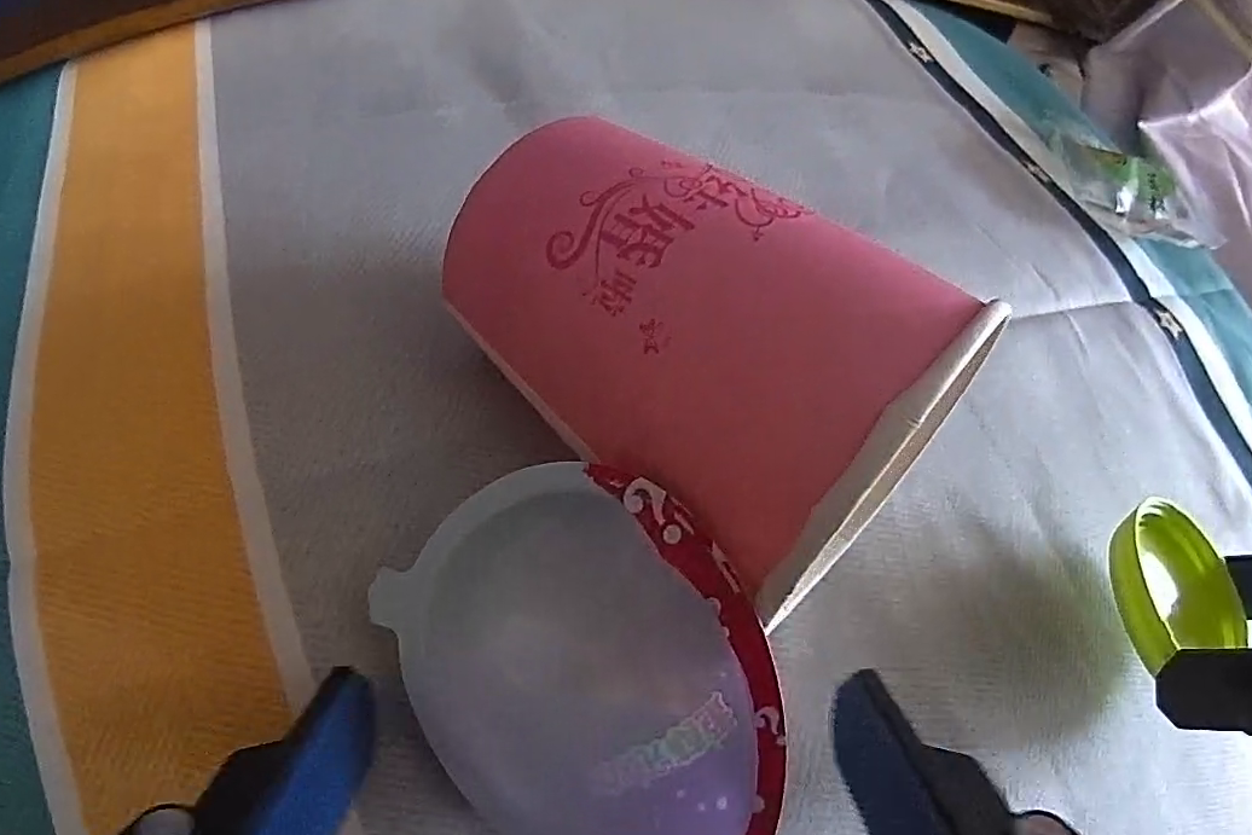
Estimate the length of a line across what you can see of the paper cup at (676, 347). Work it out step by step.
Physical size ≈ 5.3 cm
Endpoints: (586, 459), (794, 203)
Size in the image = √((794 - 586)² + (459 - 203)²) = 330 px
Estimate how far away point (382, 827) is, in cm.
11.2
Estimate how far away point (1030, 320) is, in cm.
21.0
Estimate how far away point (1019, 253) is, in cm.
22.7
